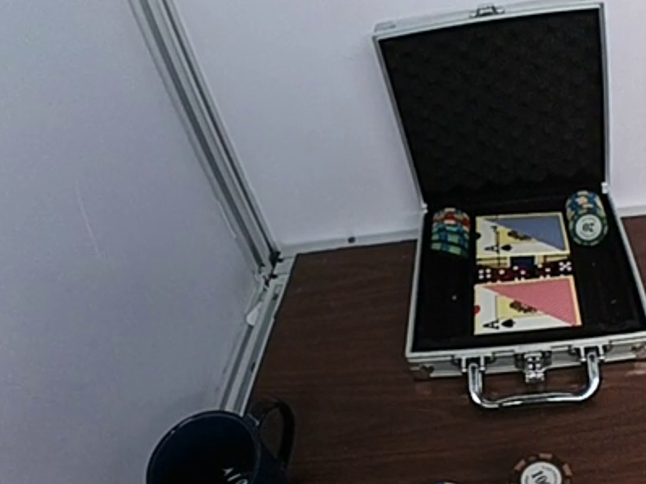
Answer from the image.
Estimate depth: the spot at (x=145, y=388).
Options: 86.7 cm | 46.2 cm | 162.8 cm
46.2 cm
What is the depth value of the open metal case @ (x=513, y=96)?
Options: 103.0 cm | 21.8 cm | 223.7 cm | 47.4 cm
47.4 cm
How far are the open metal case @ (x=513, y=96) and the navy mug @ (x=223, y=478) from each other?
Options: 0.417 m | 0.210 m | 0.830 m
0.417 m
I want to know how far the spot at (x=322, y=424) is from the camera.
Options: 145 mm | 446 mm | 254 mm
446 mm
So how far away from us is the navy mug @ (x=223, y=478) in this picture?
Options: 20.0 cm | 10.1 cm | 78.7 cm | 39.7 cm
39.7 cm
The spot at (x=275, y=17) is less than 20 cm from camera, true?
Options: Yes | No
No
